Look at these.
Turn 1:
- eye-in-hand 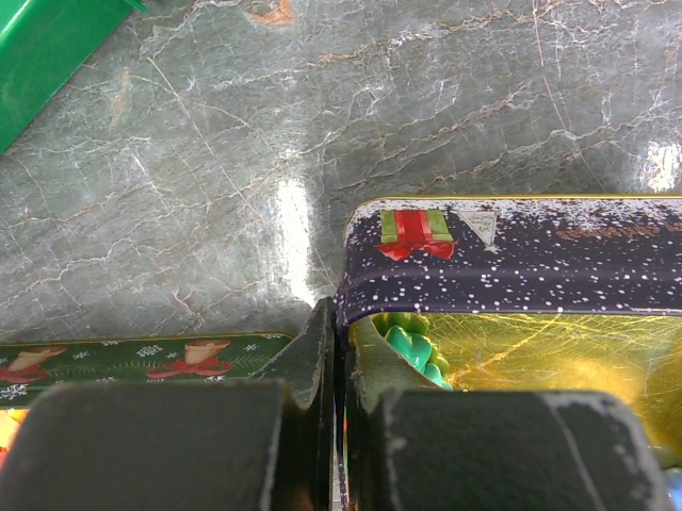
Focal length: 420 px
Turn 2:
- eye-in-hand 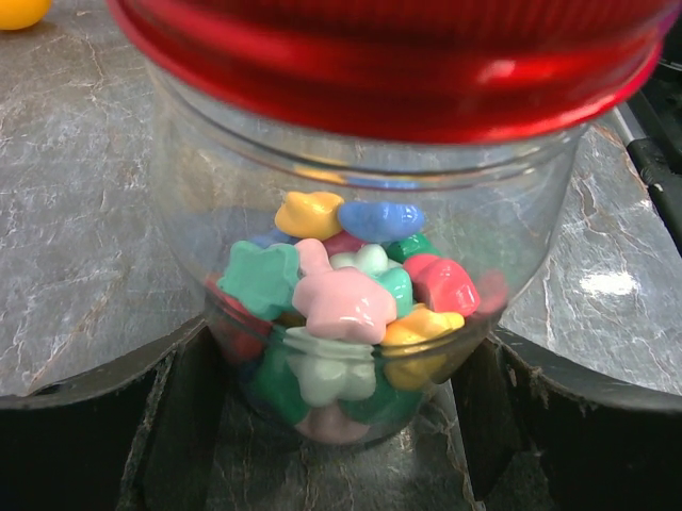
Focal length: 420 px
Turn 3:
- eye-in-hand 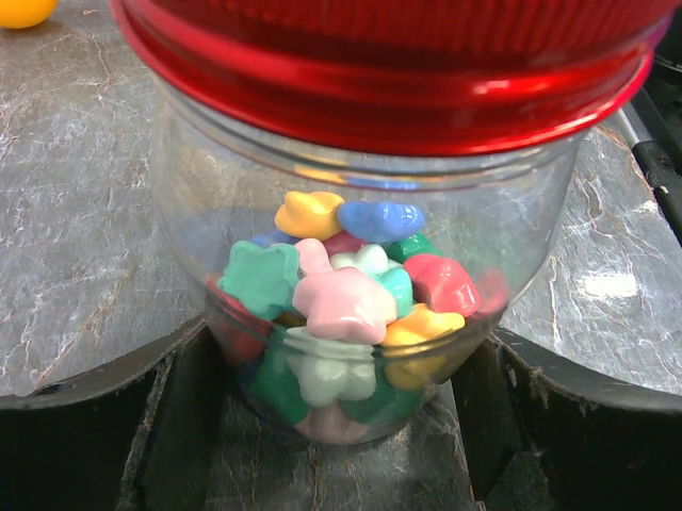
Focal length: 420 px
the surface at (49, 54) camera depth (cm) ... 23.5
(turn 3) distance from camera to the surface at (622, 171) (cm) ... 21.5
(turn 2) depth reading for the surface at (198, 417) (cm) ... 10.4
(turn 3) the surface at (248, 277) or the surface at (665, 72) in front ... surface at (248, 277)
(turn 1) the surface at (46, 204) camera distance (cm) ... 19.3
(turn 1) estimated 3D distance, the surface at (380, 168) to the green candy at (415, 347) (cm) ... 7.9
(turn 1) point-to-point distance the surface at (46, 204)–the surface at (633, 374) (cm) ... 28.3
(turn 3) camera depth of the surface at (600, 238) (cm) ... 18.8
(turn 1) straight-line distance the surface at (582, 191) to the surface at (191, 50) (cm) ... 18.3
